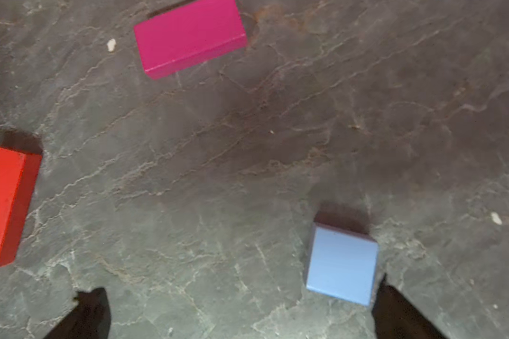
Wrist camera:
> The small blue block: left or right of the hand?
right
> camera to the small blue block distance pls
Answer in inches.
~6.1 in
